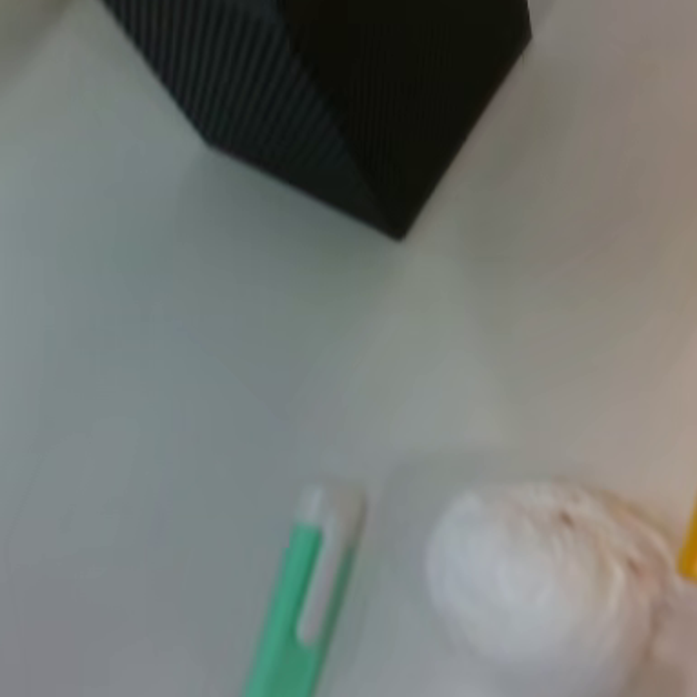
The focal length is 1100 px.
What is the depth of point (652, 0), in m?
0.304
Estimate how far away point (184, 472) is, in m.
0.292
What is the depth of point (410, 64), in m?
0.253
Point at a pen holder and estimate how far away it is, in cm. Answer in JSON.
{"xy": [310, 15], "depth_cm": 21.2}
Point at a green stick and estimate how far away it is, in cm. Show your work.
Location: (303, 614)
Edges: (272, 597), (335, 615)
Size in pixels = sqrt((335 - 272)^2 + (615 - 597)^2) = 66 px
Physical size: about 1.6 cm
Depth = focal length * physical size / size in pixels = 1100 * 1.6 / 66 = 26.7 cm
